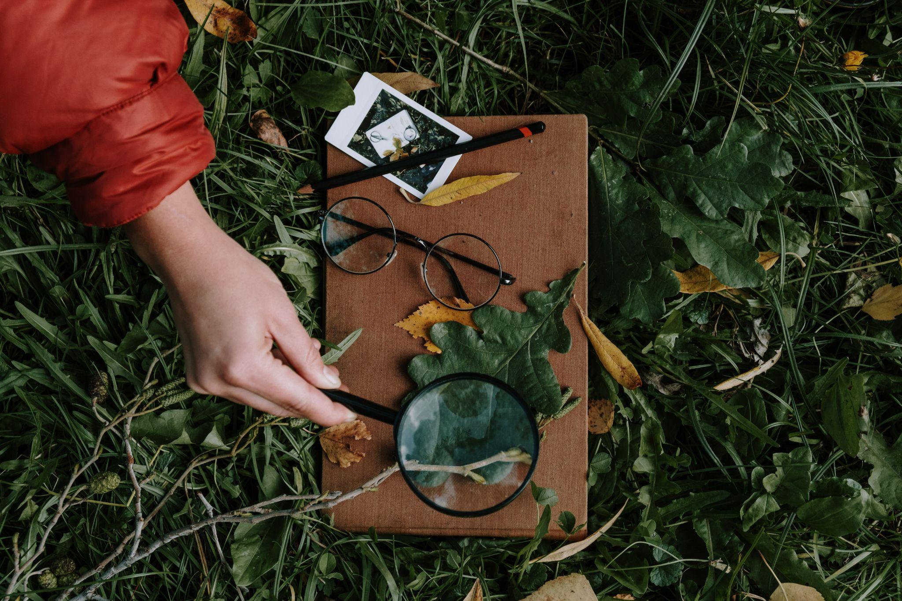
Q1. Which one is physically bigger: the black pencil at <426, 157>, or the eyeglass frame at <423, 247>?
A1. black pencil

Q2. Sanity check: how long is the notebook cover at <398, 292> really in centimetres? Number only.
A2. 29.8

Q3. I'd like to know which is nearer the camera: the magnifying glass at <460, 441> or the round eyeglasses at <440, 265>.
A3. magnifying glass

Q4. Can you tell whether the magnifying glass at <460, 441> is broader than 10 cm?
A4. No

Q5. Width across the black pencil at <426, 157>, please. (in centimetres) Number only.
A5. 0.7

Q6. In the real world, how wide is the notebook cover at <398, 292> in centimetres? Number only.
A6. 18.7

